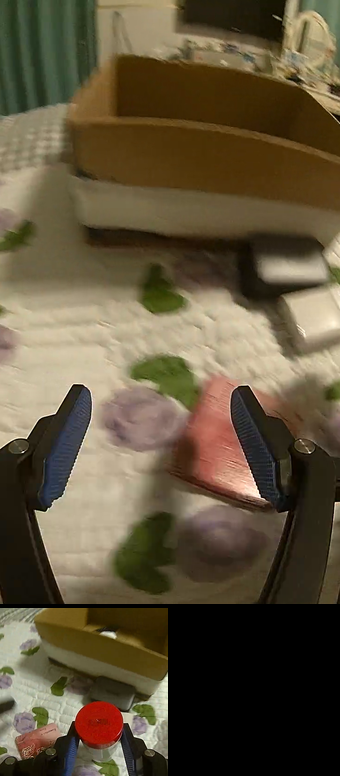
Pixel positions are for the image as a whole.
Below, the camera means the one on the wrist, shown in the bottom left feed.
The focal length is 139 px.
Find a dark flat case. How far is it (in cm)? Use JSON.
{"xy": [112, 693], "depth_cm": 20.7}
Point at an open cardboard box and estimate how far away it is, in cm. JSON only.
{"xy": [105, 644], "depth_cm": 16.7}
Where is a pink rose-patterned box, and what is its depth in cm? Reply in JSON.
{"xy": [37, 741], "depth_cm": 17.7}
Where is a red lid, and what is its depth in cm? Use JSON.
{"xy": [99, 722], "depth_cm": 10.0}
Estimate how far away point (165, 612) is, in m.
0.245
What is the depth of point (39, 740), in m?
0.177
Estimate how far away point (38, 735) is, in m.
0.183
